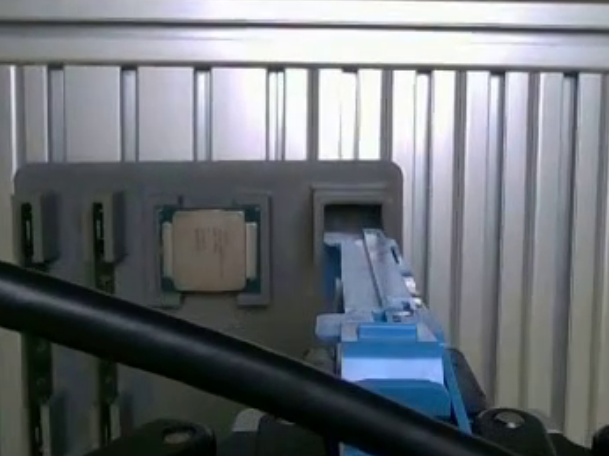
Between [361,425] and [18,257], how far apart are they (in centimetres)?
31.0

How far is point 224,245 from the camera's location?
1.178ft

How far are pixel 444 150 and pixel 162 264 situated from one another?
16.2 cm

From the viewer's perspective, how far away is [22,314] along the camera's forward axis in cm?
7.2

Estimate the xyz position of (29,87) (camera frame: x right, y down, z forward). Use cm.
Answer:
(-14.7, -7.6, 37.2)

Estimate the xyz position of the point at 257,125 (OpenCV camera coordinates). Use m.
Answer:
(-0.025, -0.055, 0.372)

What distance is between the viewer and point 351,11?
1.200 ft

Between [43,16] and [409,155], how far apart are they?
0.686ft

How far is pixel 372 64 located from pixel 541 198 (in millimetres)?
118

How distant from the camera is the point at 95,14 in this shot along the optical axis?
36.6cm

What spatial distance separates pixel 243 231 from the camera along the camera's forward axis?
35.8 cm

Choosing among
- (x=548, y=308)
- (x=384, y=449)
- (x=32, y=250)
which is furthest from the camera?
(x=548, y=308)

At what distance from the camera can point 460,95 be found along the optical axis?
0.372 m

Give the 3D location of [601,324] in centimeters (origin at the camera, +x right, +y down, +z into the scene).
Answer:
(16.7, 5.4, 38.5)

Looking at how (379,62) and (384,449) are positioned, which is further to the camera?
(379,62)

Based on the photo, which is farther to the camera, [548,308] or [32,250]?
[548,308]

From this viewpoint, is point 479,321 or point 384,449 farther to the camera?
point 479,321

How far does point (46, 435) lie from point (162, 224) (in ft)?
0.410

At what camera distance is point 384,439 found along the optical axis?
0.080 metres

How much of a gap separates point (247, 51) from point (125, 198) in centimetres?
10.1

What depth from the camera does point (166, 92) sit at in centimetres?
37.1

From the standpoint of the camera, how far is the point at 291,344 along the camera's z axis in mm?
378

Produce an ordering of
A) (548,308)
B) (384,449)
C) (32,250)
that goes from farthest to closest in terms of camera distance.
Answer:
(548,308) > (32,250) > (384,449)
